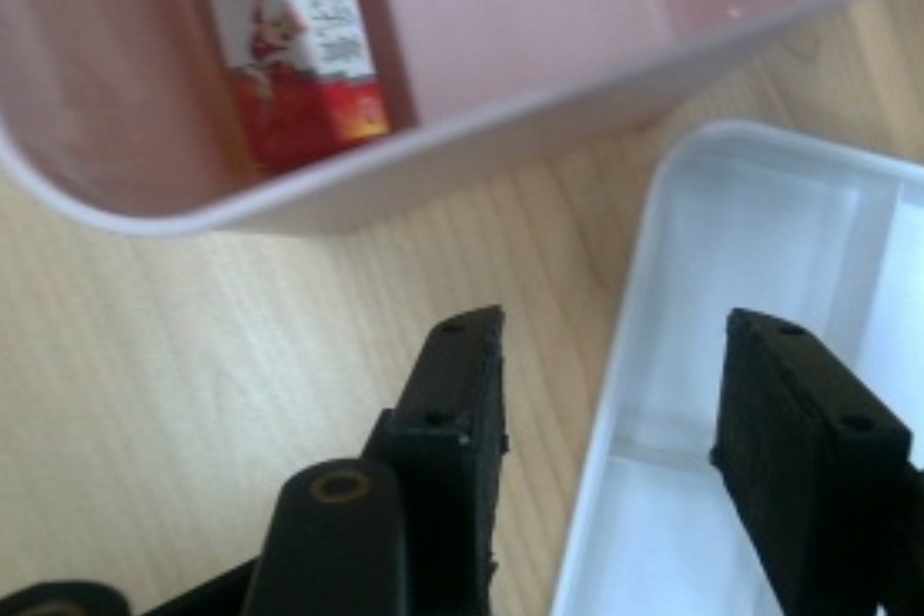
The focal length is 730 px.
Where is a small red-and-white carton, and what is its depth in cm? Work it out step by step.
Location: (289, 48)
Edges: (226, 58), (363, 24)
Size in the image = sqrt((363 - 226)^2 + (58 - 24)^2) = 141 px
Real size: about 4.2 cm
Distance = focal length * real size / size in the image = 730 * 4.2 / 141 = 21.7 cm
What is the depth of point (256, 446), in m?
0.240
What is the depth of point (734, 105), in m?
0.246
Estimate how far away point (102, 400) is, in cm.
23.4
